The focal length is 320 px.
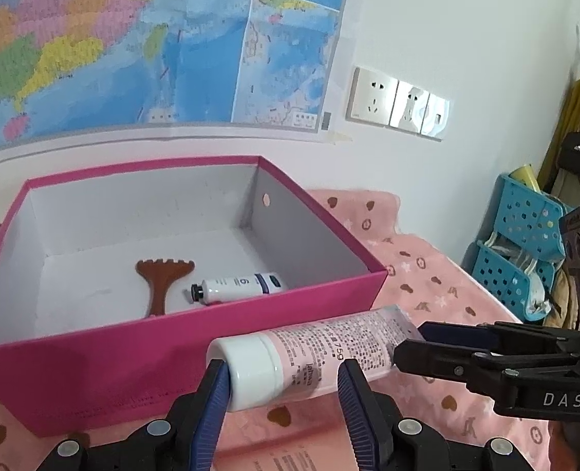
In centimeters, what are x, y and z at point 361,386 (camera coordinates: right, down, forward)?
(2.4, 4.8, 9.3)

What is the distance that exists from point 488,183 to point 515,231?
0.510 feet

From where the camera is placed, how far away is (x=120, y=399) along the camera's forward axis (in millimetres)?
165

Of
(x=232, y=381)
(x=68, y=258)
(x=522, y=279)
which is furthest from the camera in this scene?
(x=522, y=279)

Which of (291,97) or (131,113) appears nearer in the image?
(131,113)

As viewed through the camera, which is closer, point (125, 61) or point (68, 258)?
point (125, 61)

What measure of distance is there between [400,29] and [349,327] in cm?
48.8

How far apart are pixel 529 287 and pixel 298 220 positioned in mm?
739

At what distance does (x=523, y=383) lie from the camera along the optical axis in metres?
0.092

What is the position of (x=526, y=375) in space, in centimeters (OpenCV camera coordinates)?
(9.9, 5.3, 9.4)

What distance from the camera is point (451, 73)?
49.7 cm

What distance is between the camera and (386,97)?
46.3 centimetres

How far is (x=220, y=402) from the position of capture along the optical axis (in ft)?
0.308

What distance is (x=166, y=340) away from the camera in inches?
6.22

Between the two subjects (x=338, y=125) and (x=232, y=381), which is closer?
(x=232, y=381)

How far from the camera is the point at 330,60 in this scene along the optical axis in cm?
39.9

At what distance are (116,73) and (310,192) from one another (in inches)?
12.66

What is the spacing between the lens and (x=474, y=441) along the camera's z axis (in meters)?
0.202

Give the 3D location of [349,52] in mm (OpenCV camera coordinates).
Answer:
(86, -272, 403)

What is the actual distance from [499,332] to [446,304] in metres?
0.224

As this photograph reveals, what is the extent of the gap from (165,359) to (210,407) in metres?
0.098

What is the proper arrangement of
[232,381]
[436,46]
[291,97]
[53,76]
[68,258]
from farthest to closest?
[436,46] → [291,97] → [68,258] → [53,76] → [232,381]

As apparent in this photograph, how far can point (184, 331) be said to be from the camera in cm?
16.1
